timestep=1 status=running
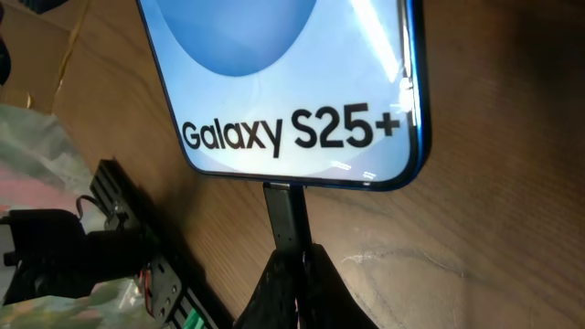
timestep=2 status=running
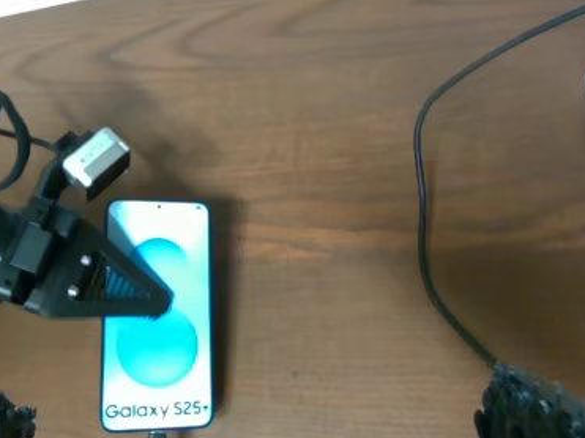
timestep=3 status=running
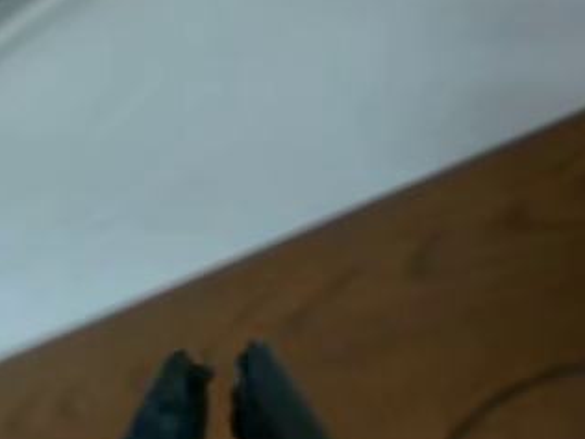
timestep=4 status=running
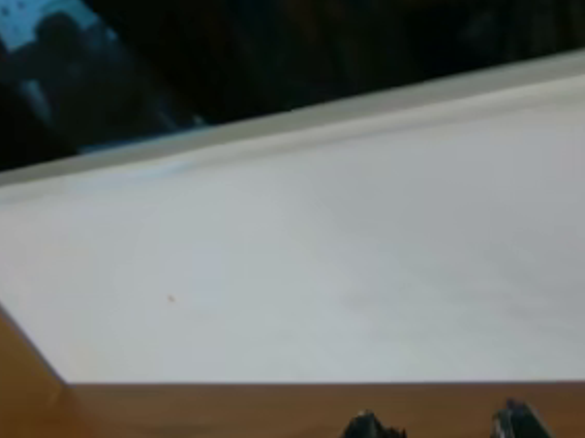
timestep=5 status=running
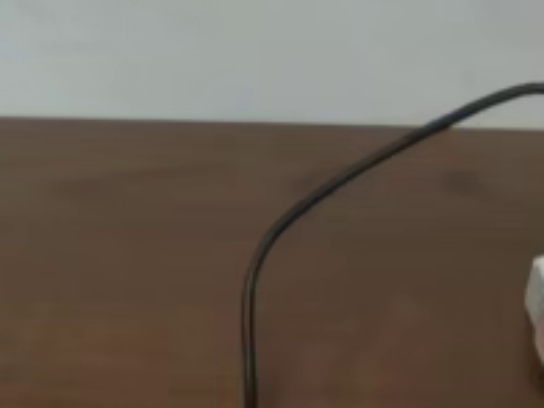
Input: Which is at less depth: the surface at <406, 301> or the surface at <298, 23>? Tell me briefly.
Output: It looks like the surface at <406, 301> is nearer.
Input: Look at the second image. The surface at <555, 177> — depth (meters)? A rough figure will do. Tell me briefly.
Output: 0.39 m or so.
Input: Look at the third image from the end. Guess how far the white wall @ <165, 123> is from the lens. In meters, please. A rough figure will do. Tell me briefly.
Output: Roughly 0.52 m.
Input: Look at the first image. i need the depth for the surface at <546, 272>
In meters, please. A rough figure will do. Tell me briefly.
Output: Around 0.19 m.
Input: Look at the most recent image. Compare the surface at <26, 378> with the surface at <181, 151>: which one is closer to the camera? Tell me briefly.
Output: The surface at <26, 378> is closer.
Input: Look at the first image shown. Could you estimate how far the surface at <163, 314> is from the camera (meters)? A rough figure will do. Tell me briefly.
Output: That's 0.36 m.
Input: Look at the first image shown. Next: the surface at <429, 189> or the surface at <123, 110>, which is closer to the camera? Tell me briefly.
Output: The surface at <429, 189> is in front.
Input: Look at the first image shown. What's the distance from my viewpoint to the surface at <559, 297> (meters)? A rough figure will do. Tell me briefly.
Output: Looks like 0.19 m.
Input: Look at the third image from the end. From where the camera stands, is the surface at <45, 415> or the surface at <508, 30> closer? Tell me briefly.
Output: The surface at <508, 30> is the nearer one.
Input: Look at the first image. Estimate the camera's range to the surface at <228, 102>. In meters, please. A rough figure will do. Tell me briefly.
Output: Approximately 0.07 m.
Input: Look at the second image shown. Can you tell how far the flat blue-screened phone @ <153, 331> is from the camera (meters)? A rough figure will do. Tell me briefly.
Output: 0.33 m.
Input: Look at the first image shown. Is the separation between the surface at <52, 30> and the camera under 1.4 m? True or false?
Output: true
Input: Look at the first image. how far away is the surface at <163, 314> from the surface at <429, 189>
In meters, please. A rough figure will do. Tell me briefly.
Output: approx 0.34 m
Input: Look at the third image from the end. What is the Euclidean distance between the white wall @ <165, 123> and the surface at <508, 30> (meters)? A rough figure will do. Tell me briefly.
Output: ~0.29 m
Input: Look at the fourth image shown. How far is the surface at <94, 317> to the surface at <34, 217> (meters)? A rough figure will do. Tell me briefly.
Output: Straight line: 0.17 m.
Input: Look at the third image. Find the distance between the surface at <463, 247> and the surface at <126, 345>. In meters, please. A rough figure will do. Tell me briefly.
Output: Looks like 0.39 m.
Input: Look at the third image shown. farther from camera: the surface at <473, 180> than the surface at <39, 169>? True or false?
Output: true
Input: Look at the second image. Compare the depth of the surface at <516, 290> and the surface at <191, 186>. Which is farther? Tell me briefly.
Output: The surface at <191, 186> is farther.
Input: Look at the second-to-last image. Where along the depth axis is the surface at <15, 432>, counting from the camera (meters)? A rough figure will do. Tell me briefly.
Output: 1.12 m.
